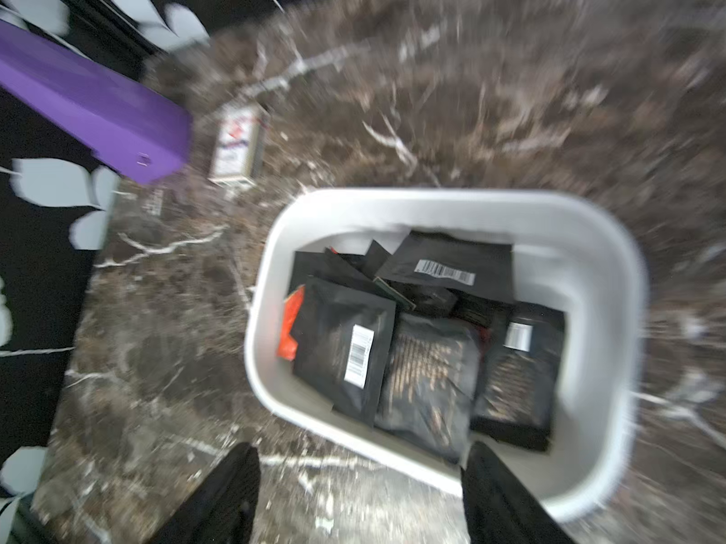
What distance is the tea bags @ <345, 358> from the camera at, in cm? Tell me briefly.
The tea bags @ <345, 358> appear at a camera distance of 22.0cm.
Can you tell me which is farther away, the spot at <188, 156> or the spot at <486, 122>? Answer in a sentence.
Comparing the spot at <486, 122> and the spot at <188, 156>, the more distant object is the spot at <188, 156>.
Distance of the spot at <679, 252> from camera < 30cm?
yes
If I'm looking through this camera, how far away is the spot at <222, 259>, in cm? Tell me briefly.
From the lens, the spot at <222, 259> is about 36.9cm away.
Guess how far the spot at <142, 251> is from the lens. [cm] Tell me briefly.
From the lens, the spot at <142, 251> is about 44.0cm away.
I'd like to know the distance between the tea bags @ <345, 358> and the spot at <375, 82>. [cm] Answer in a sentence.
The spot at <375, 82> lies at a distance from the tea bags @ <345, 358> of about 26.8cm.
